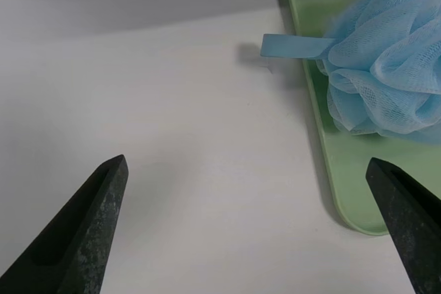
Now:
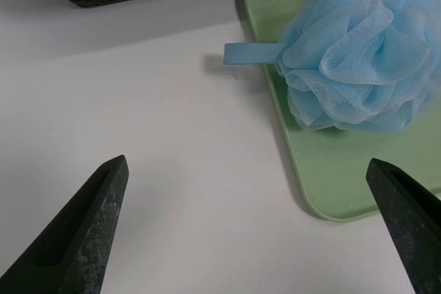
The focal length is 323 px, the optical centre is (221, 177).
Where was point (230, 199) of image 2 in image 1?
[257, 202]
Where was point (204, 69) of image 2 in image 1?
[236, 59]
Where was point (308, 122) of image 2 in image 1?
[349, 126]
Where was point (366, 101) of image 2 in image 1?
[420, 110]
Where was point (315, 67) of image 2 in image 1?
[366, 68]
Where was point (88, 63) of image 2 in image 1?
[115, 45]
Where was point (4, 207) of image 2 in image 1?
[21, 192]
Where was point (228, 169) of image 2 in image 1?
[256, 170]
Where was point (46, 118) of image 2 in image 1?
[68, 101]
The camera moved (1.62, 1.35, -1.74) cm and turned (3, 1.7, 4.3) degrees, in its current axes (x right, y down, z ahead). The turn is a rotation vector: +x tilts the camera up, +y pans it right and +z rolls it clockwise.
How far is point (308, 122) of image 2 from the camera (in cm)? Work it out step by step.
In image 1: (349, 126)
Lens distortion: small
Corrected for the turn = (349, 126) rotated by (-3, -1.7, -4.3) degrees = (334, 135)
Disparity in x = 334 − 308 = 26 px
Pixels from centre = 334 − 221 = 113 px
Depth = (focal length × move right − pixels from centre × move ahead) ÷ disparity = (323 × 1.62 − 113 × (-1.74)) ÷ 26 = (523.26 − (-196.62)) ÷ 26 = 719.88 ÷ 26 = 27.7 cm
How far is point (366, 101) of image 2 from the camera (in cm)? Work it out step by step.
In image 1: (420, 110)
Lens distortion: small
Corrected for the turn = (420, 110) rotated by (-3, -1.7, -4.3) degrees = (400, 115)
Disparity in x = 400 − 366 = 34 px
Pixels from centre = 400 − 221 = 179 px
Depth = (focal length × move right − pixels from centre × move ahead) ÷ disparity = (323 × 1.62 − 179 × (-1.74)) ÷ 34 = (523.26 − (-311.46)) ÷ 34 = 834.72 ÷ 34 = 24.6 cm
